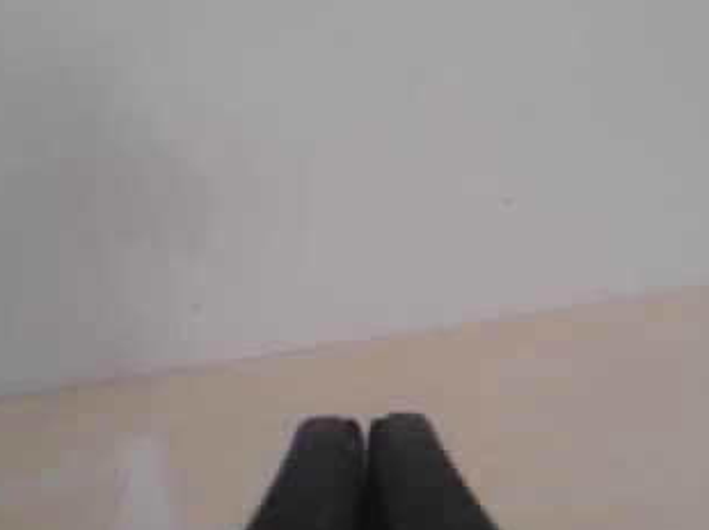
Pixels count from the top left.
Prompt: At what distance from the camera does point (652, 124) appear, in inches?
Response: From the lens, point (652, 124) is about 26.7 in away.

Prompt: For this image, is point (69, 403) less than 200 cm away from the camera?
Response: Yes.

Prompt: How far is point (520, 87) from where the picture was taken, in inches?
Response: The camera sees point (520, 87) at a depth of 26.3 in.

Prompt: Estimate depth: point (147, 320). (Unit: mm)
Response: Measured from the camera, point (147, 320) is 723 mm away.

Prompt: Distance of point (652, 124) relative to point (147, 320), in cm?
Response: The distance of point (147, 320) from point (652, 124) is about 33.8 cm.

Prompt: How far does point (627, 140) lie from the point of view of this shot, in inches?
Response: From the viewpoint of this photo, point (627, 140) is 26.9 in away.

